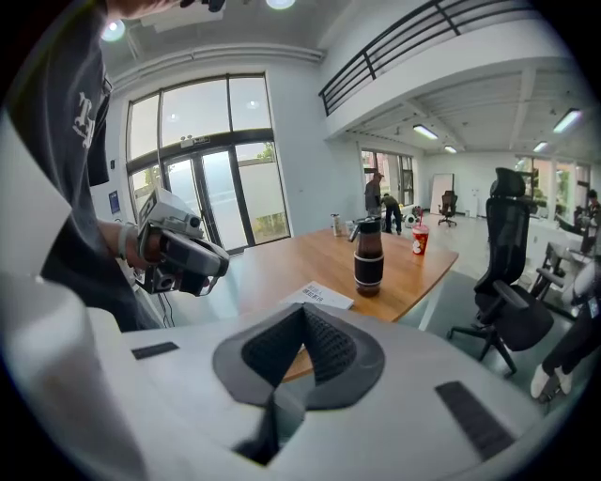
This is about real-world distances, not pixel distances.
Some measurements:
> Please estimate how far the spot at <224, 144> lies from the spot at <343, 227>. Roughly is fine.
About 3.1 meters
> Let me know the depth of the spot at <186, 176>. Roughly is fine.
About 2.4 meters
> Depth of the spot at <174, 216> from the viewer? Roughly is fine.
About 0.2 meters
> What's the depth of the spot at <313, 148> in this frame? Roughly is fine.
About 3.1 meters
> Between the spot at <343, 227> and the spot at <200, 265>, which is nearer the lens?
The spot at <200, 265>
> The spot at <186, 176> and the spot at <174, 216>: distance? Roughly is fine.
About 3.5 meters
